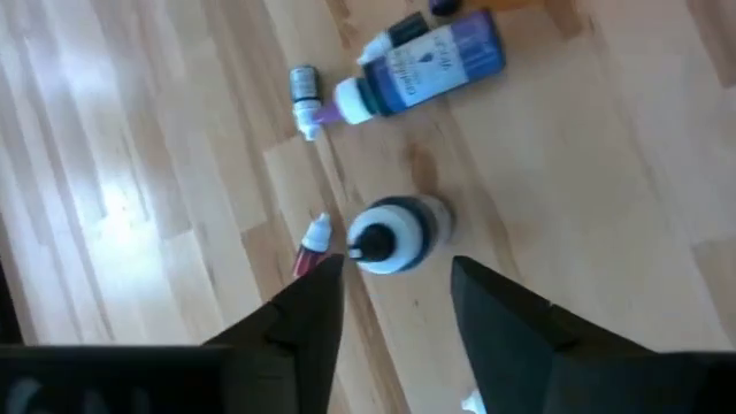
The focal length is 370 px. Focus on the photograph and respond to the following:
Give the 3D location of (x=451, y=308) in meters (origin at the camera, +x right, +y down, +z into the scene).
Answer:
(0.051, 0.062, 0.235)

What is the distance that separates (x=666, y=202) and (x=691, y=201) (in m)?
0.01

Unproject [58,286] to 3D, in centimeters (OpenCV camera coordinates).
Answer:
(-31.5, 7.7, 37.1)

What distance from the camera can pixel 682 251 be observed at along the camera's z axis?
191 millimetres

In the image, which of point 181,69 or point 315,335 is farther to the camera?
point 181,69

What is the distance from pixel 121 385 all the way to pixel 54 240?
0.44m

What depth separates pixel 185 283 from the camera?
1.021 feet

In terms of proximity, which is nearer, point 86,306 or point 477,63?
point 477,63

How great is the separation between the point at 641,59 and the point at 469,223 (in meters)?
0.12

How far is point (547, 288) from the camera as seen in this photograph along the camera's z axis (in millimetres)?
214

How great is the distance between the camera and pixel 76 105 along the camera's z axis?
1.134 feet

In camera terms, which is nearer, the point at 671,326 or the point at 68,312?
the point at 671,326

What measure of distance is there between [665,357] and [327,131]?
0.24m

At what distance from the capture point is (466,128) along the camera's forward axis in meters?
0.23

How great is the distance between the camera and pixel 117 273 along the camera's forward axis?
34.0cm

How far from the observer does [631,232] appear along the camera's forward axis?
19.8 cm

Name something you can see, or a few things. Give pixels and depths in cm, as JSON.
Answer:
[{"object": "purple-labelled bottle", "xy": [426, 63], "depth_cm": 19.8}]

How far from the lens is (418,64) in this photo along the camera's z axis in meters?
0.20
